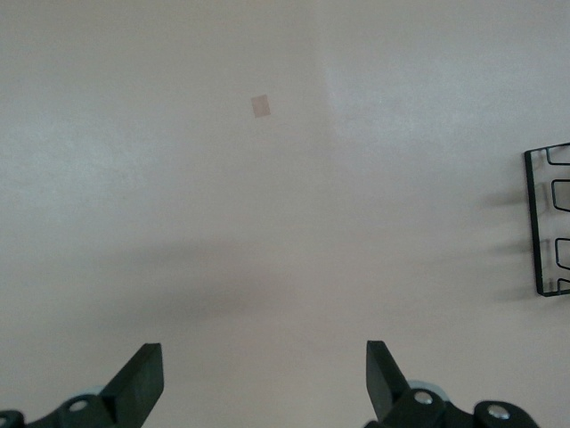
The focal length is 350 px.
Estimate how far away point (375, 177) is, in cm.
51.9
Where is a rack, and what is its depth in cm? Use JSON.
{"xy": [542, 223], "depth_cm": 52.0}
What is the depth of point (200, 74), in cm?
50.6
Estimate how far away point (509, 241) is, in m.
0.525
